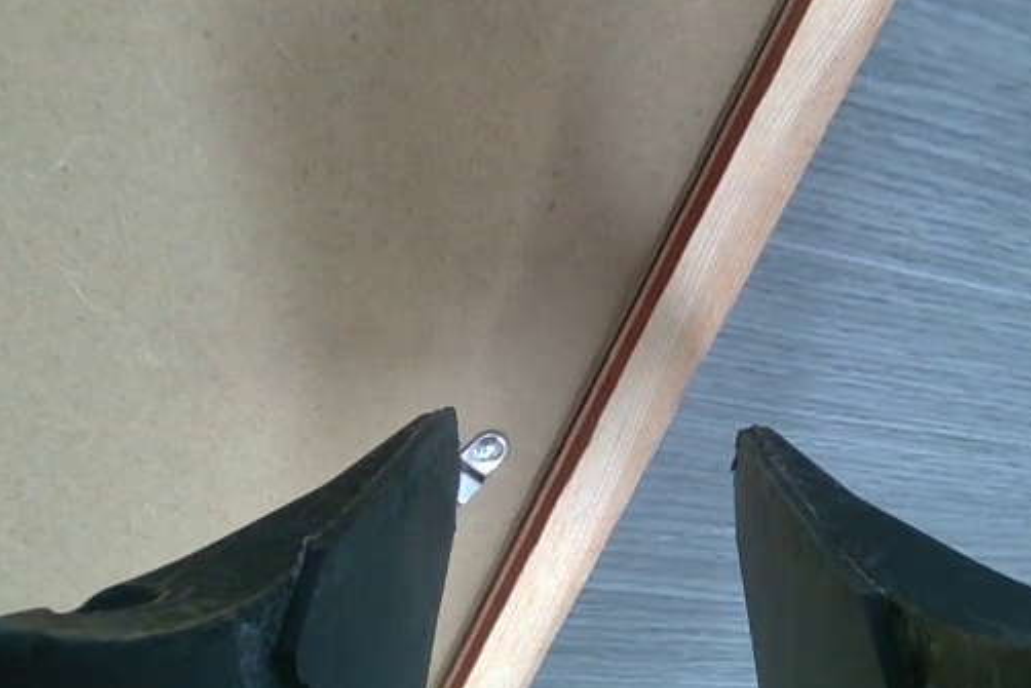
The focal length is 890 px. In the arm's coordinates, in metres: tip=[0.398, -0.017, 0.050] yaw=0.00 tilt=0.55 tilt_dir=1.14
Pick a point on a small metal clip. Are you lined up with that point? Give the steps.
Small metal clip: at (483, 452)
Where the gripper would land: (549, 362)
Gap right in the picture ≈ -0.014 m
Gap up in the picture ≈ -0.020 m
Picture right, in the arm's axes = (cos(yaw), sin(yaw)) = (cos(0.00), sin(0.00)) = (1.000, 0.000)
Picture up, in the arm's axes = (-sin(yaw), cos(yaw)) = (0.000, 1.000)
Move = gap right × picture right + gap up × picture up = -0.014 × (1.000, 0.000) + (-0.020) × (0.000, 1.000) = (-0.014, -0.020) m
Goal = tip + move = (0.398, -0.017) + (-0.014, -0.020) = (0.384, -0.037) m
Length of the move = √((-0.014)² + (-0.020)²) = 0.024 m
Lined up (within 0.02 m)? 0.024 ≥ 0.02, so no
